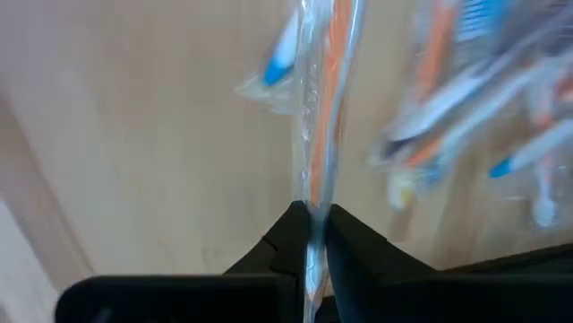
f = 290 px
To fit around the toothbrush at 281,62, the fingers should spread 1 centimeter.
